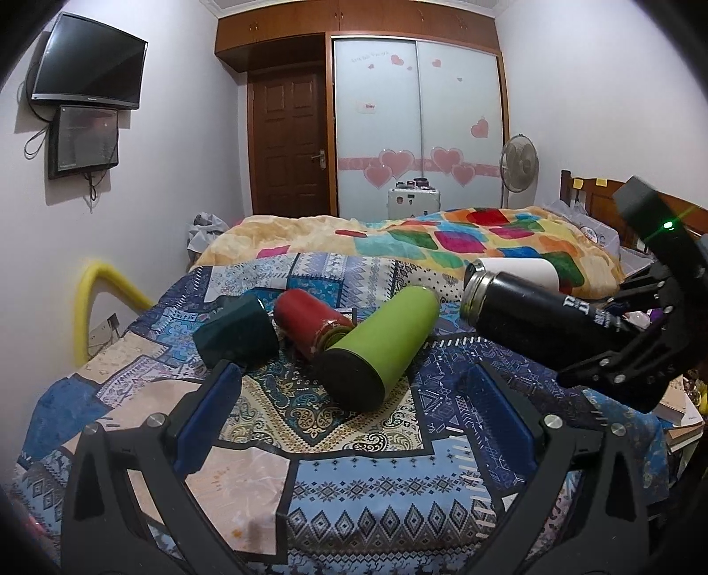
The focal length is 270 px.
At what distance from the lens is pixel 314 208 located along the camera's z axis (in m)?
2.723

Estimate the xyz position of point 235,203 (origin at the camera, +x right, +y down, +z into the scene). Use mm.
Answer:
(-1191, -811, 2450)

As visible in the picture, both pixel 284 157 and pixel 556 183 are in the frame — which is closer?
pixel 556 183

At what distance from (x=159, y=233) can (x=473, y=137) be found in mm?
2428

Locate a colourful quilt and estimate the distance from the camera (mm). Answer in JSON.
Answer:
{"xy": [465, 248], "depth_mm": 787}

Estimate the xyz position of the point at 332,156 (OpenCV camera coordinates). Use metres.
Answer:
(-0.176, -1.009, 1.967)

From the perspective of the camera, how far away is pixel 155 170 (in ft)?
3.852

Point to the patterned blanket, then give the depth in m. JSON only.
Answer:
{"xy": [354, 509], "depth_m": 0.127}

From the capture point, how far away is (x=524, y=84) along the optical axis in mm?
1404

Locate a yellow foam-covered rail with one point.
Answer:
[82,309]

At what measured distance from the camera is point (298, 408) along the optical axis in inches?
8.92

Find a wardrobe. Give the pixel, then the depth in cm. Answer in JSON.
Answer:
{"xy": [416, 124], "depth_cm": 188.1}

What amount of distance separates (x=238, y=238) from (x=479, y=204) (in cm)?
202.9

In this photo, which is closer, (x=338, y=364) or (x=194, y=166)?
(x=338, y=364)

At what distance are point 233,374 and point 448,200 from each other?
229.6cm

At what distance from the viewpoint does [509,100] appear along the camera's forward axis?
5.573 feet

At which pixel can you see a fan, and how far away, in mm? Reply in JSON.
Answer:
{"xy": [520, 164], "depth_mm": 1488}

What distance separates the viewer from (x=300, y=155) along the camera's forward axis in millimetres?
2507

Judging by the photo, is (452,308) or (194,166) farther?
(194,166)

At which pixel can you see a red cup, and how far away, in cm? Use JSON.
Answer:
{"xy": [310, 323], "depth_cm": 27.2}

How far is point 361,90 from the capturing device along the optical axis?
5.833 feet

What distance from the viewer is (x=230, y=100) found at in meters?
2.060

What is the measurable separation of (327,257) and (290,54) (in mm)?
2538
